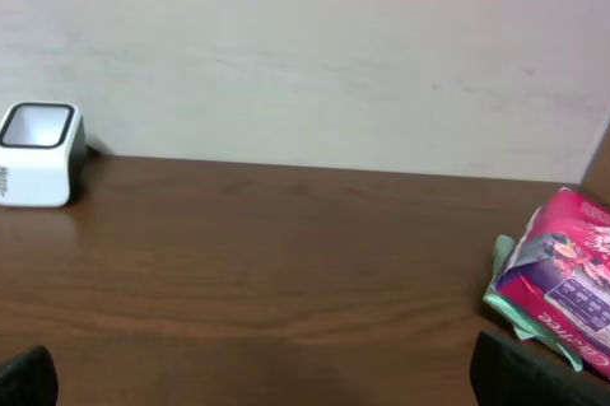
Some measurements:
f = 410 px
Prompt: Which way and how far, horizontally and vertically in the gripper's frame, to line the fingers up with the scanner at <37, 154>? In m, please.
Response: 0.223 m left, then 0.037 m down.

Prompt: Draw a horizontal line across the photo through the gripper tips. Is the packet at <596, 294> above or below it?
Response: Above.

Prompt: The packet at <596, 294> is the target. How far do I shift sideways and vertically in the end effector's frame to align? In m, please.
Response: 0.236 m right, then 0.089 m down.

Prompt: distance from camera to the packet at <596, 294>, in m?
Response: 0.283 m.

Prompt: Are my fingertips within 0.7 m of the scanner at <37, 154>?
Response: Yes.

